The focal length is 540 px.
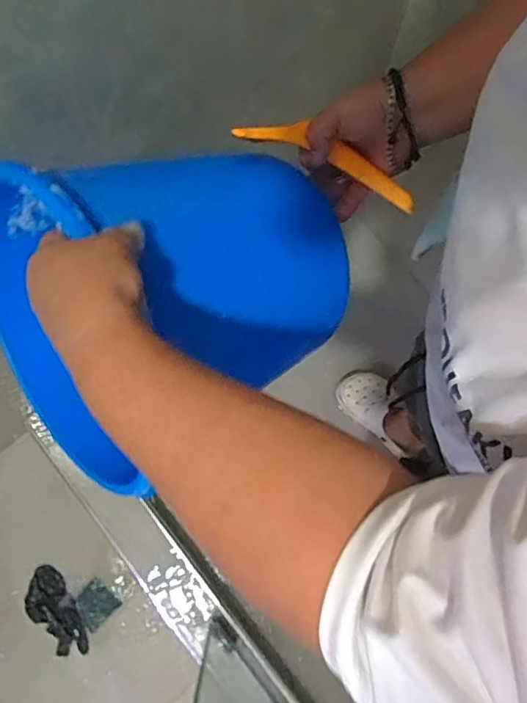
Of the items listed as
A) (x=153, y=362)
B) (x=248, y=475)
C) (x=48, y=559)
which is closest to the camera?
(x=248, y=475)

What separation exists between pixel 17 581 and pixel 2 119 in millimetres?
946

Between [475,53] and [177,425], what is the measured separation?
349mm

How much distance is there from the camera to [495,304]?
7.69 inches

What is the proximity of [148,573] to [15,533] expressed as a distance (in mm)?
303

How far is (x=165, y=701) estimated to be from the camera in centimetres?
103.3

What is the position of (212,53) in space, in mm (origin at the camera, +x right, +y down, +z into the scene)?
(-53, -310, 556)

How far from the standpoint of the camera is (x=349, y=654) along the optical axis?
0.635 ft

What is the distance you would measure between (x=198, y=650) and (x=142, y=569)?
17.9cm

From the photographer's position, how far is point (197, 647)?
3.225 feet

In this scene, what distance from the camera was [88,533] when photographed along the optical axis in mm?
1132

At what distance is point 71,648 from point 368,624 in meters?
1.048

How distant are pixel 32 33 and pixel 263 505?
385mm

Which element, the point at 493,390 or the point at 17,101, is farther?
the point at 17,101

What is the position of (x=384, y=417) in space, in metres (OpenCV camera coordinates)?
(0.246, 0.134, 1.083)

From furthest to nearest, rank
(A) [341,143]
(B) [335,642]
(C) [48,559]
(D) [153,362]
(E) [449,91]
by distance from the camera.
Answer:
1. (C) [48,559]
2. (A) [341,143]
3. (E) [449,91]
4. (D) [153,362]
5. (B) [335,642]

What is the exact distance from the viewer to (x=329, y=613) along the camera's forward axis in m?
0.195

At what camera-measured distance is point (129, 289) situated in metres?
0.275

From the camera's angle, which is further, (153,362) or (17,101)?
(17,101)

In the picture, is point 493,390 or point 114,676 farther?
point 114,676

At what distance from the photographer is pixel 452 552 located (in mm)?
170

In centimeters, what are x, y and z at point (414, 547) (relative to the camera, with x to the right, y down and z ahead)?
(5.3, 6.8, 18.7)

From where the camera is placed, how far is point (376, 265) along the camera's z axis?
3.762 feet
